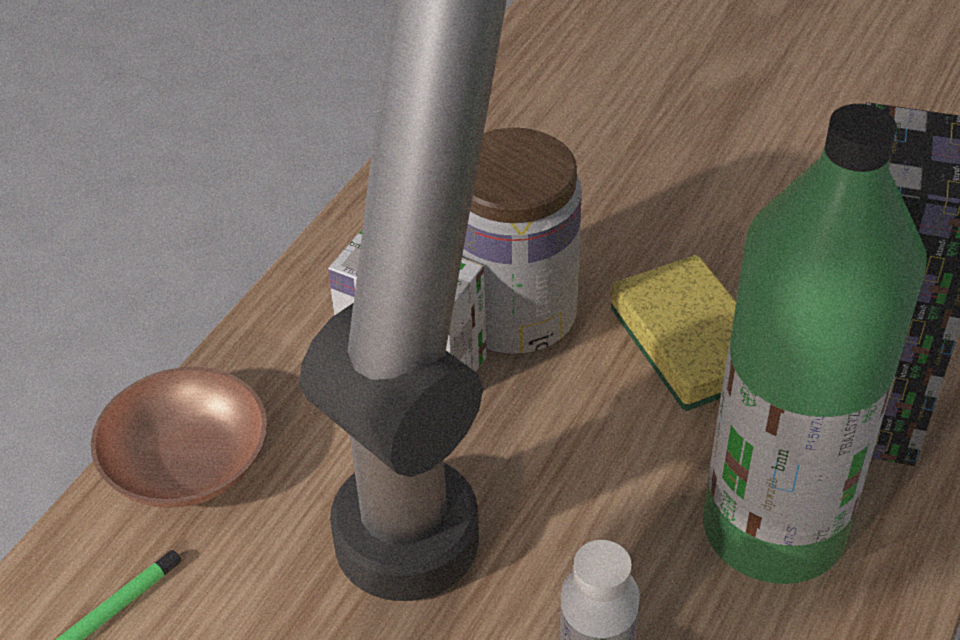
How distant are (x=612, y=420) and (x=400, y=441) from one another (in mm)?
242

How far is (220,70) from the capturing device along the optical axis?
266.1cm

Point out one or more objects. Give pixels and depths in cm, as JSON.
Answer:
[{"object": "bottle", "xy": [813, 356], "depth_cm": 69.5}, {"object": "sponge", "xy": [679, 326], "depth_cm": 94.8}]

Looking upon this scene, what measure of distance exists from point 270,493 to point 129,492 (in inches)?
3.46

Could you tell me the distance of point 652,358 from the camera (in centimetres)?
95.2

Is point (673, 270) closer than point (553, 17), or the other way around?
point (673, 270)

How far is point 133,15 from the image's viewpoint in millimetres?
2793

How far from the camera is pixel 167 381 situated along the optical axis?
3.041 feet

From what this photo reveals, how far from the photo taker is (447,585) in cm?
83.3

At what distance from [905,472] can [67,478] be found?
4.615 feet

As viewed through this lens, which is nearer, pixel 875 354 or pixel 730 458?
pixel 875 354

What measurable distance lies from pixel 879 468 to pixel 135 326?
1533mm

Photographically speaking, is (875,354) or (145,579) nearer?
(875,354)

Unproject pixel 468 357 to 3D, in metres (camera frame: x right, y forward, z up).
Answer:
(-0.008, 0.935, -0.025)

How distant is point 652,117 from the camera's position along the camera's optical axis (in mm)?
1144

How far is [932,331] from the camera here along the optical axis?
0.809 m

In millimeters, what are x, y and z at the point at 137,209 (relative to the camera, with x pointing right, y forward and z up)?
(-581, 2395, 188)

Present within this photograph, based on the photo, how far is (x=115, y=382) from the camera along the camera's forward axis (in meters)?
2.126
